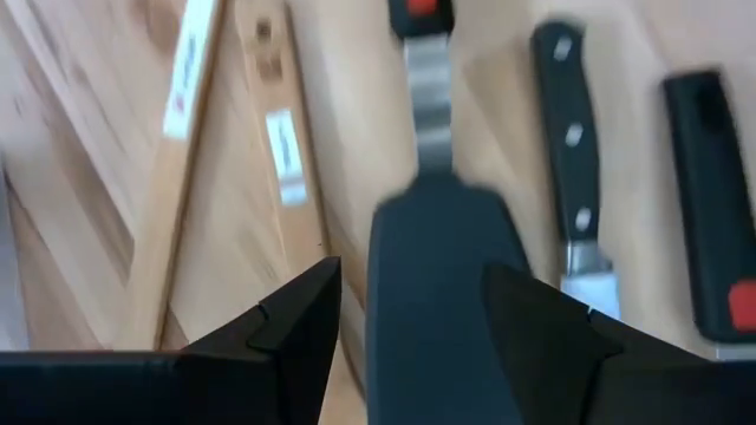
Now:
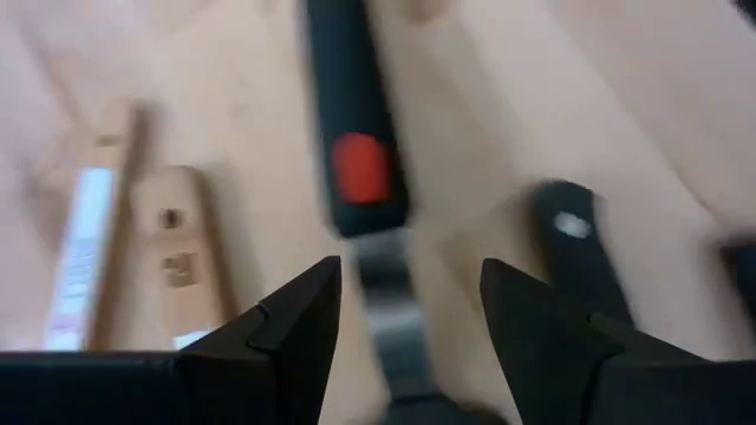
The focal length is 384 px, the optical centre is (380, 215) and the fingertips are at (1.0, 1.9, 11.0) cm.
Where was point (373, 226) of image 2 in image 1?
[422, 29]
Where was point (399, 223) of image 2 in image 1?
[443, 29]
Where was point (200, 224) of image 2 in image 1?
[285, 32]
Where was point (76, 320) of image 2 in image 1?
[187, 103]
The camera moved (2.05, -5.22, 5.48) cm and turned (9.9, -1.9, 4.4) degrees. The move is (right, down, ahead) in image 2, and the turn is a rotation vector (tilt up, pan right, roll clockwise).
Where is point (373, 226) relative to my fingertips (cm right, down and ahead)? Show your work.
In image 1: (422, 29)
Lens distortion: small
Without the rotation = (422, 29) rotated by (-9.9, 1.9, -4.4) degrees = (421, 102)
Shift in y = 102 - 226 = -124 px
Pixels from centre = 102 - 215 = -113 px
Depth = (focal length × move down - pixels from centre × move ahead) / shift = (384 × (-5.22) - (-113) × 5.48) / (-124) = (-2004.48 - (-619.24)) / (-124) = -1385.24 / (-124) = 11.2 cm
Right of the camera = (x - centre x) × depth / focal length = (373 - 380) × 11.2 / 384 = -0.2 cm
Down from the camera = (y - centre y) × depth / focal length = (226 - 215) × 11.2 / 384 = 0.3 cm
Offset = (right, down, depth) - fingertips = (-0.2, 0.3, 11.2) - (1.0, 1.9, 11.0) = (-1.2, -1.6, 0.2) cm
Would the fingertips close on that exact spot? maybe
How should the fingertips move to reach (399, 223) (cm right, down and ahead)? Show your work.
In image 1: (443, 29)
Lens distortion: small
Without the rotation = (443, 29) rotated by (-9.9, 1.9, -4.4) degrees = (440, 100)
Shift in y = 100 - 223 = -123 px
Pixels from centre = 100 - 215 = -115 px
Depth = (focal length × move down - pixels from centre × move ahead) / shift = (384 × (-5.22) - (-115) × 5.48) / (-123) = (-2004.48 - (-630.2)) / (-123) = -1374.28 / (-123) = 11.2 cm
Right of the camera = (x - centre x) × depth / focal length = (399 - 380) × 11.2 / 384 = 0.6 cm
Down from the camera = (y - centre y) × depth / focal length = (223 - 215) × 11.2 / 384 = 0.2 cm
Offset = (right, down, depth) - fingertips = (0.6, 0.2, 11.2) - (1.0, 1.9, 11.0) = (-0.4, -1.7, 0.2) cm
Would the fingertips close on that exact spot? maybe
